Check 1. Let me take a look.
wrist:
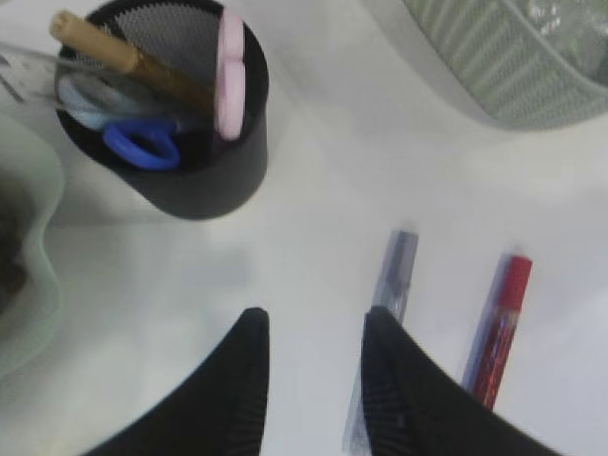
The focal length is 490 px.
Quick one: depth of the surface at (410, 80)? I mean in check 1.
~31.2 centimetres

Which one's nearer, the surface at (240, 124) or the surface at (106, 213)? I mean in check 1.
the surface at (240, 124)

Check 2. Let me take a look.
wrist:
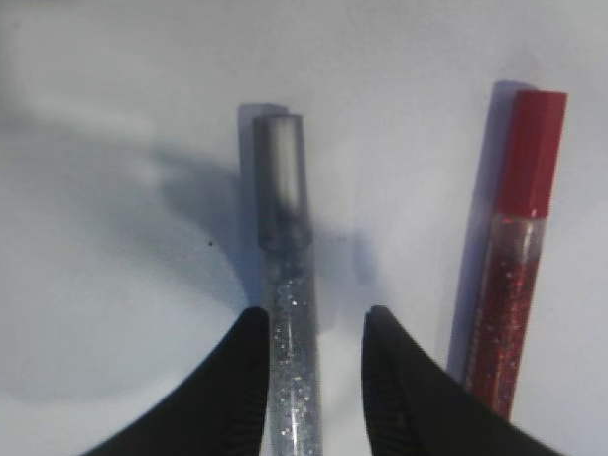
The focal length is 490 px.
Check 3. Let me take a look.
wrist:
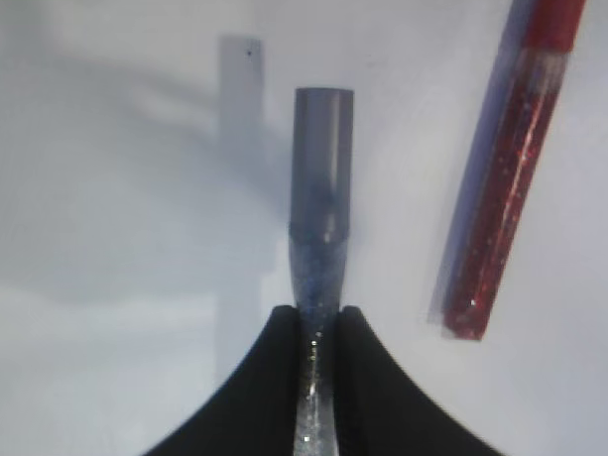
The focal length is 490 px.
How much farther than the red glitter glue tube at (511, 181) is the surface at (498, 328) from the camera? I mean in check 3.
~3.2 centimetres

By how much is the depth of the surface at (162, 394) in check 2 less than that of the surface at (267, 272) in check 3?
2.3 centimetres

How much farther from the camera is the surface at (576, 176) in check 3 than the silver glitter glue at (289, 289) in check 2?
3.2 centimetres

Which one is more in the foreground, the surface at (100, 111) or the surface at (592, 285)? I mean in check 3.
the surface at (100, 111)

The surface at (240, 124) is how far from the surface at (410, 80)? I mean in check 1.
~16.4 centimetres

